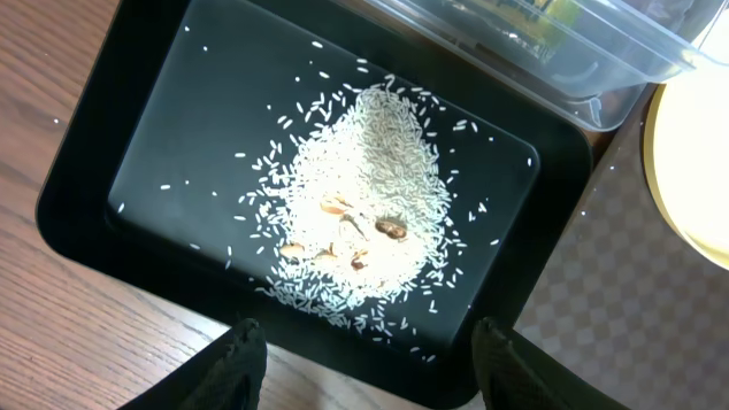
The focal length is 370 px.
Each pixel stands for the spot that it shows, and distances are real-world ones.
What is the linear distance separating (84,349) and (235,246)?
126mm

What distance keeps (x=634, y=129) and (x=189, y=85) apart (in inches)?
11.63

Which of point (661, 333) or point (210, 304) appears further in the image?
point (661, 333)

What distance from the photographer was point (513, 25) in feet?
0.717

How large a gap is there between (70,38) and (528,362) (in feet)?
0.983

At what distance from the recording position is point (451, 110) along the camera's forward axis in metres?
0.244

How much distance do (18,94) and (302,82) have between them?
17.7 centimetres

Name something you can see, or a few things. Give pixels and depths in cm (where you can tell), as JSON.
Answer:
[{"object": "clear tub", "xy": [593, 68]}, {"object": "black tray", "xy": [145, 171], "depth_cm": 23.8}]

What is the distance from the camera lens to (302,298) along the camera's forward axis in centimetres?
25.1

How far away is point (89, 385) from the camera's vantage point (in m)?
0.252

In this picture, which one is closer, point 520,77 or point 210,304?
point 210,304

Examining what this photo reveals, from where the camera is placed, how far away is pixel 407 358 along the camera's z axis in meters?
0.258

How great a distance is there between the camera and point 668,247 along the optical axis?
0.859 ft

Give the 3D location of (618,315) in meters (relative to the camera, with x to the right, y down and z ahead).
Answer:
(0.182, 0.079, 0.265)

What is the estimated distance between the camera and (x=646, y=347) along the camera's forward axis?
0.268m

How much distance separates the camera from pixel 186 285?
0.227m

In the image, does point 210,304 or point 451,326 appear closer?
point 210,304

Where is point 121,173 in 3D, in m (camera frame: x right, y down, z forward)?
(-0.155, -0.020, 0.237)
